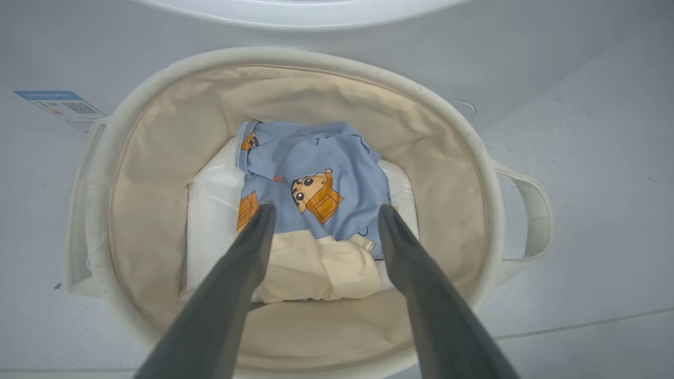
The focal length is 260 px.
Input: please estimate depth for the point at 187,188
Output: 265 mm
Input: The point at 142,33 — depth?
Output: 196 mm
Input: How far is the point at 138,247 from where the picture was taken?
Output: 189 mm
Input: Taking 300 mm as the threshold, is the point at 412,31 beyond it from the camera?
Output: No
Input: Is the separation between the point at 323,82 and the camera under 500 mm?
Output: Yes
